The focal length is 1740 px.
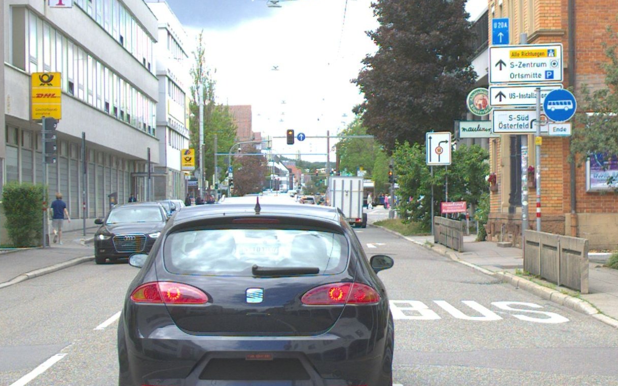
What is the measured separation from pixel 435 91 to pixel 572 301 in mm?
45573

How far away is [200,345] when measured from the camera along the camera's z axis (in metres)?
10.0

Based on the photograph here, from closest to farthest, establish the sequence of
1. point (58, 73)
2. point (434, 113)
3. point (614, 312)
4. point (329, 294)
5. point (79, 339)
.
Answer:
point (329, 294) < point (79, 339) < point (614, 312) < point (58, 73) < point (434, 113)

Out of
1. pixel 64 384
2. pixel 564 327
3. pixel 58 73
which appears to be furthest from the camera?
pixel 58 73

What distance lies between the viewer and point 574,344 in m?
18.1

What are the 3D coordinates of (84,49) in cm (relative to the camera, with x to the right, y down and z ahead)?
(-923, -587, 7160)

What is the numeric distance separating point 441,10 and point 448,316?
161 feet

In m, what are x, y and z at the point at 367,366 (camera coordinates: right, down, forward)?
(0.34, 1.01, 10.14)

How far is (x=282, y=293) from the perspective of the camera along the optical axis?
33.5 ft

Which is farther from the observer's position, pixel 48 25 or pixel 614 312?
pixel 48 25

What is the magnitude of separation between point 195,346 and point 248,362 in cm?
36

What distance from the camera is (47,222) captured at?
48886mm

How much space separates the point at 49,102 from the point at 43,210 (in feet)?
38.6

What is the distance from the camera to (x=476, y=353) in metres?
16.8

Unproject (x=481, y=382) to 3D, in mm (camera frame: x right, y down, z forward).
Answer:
(1411, 1544, 14189)

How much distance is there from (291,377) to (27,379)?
4859mm

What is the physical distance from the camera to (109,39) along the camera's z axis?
7907 centimetres

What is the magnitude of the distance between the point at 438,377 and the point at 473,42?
59401 mm

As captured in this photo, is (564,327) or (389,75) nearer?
(564,327)

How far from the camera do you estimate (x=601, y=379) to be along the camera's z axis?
14.6 m

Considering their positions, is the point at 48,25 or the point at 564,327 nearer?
the point at 564,327

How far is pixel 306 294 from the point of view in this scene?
33.3ft

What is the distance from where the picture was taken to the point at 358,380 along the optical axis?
32.9ft
